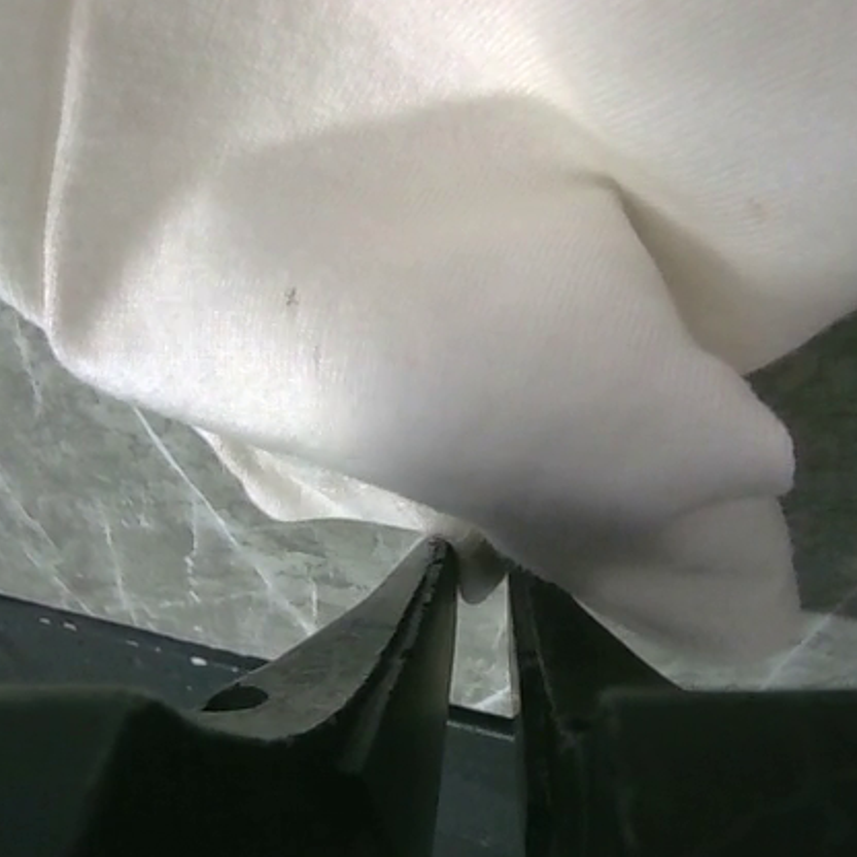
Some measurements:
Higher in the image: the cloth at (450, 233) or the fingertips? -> the cloth at (450, 233)
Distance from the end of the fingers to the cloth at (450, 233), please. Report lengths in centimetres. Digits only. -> 8.5
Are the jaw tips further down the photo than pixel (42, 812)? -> no
